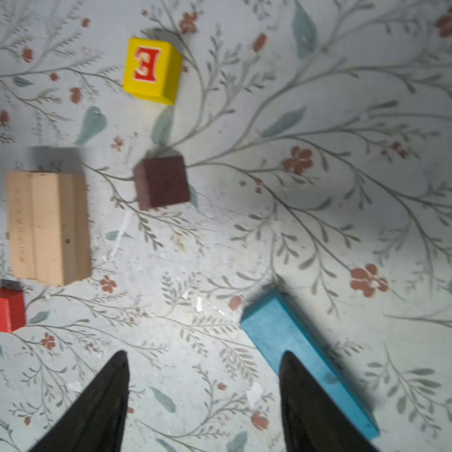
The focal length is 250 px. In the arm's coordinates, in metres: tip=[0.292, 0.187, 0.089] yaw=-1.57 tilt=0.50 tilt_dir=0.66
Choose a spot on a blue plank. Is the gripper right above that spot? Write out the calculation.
Blue plank: at (274, 325)
Spot straight below the gripper: (239, 291)
Error right in the image ≈ 0.023 m
Error up in the image ≈ -0.012 m
Image right, in the arm's axes = (cos(yaw), sin(yaw)) = (cos(-1.57), sin(-1.57)) = (0.001, -1.000)
Image up, in the arm's axes = (-sin(yaw), cos(yaw)) = (1.000, 0.001)
Move = error right × image right + error up × image up = 0.023 × (0.001, -1.000) + (-0.012) × (1.000, 0.001) = (-0.012, -0.023) m
Target = tip + move = (0.292, 0.187) + (-0.012, -0.023) = (0.280, 0.164) m
Length of the move = √((-0.012)² + (-0.023)²) = 0.026 m
Lined up (within 0.02 m)? 0.026 ≥ 0.02, so no
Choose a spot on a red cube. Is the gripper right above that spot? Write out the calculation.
Red cube: at (2, 302)
Spot straight below the gripper: (239, 291)
Error right in the image ≈ -0.203 m
Error up in the image ≈ -0.025 m
Image right, in the arm's axes = (cos(yaw), sin(yaw)) = (cos(-1.57), sin(-1.57)) = (0.001, -1.000)
Image up, in the arm's axes = (-sin(yaw), cos(yaw)) = (1.000, 0.001)
Move = error right × image right + error up × image up = -0.203 × (0.001, -1.000) + (-0.025) × (1.000, 0.001) = (-0.025, 0.203) m
Target = tip + move = (0.292, 0.187) + (-0.025, 0.203) = (0.267, 0.390) m
Length of the move = √((-0.025)² + 0.203²) = 0.205 m
Lined up (within 0.02 m)? 0.205 ≥ 0.02, so no
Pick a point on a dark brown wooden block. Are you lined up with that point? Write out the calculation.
Dark brown wooden block: at (161, 174)
Spot straight below the gripper: (239, 291)
Error right in the image ≈ -0.048 m
Error up in the image ≈ 0.073 m
Image right, in the arm's axes = (cos(yaw), sin(yaw)) = (cos(-1.57), sin(-1.57)) = (0.001, -1.000)
Image up, in the arm's axes = (-sin(yaw), cos(yaw)) = (1.000, 0.001)
Move = error right × image right + error up × image up = -0.048 × (0.001, -1.000) + 0.073 × (1.000, 0.001) = (0.073, 0.048) m
Target = tip + move = (0.292, 0.187) + (0.073, 0.048) = (0.365, 0.235) m
Length of the move = √(0.073² + 0.048²) = 0.087 m
Lined up (within 0.02 m)? 0.087 ≥ 0.02, so no
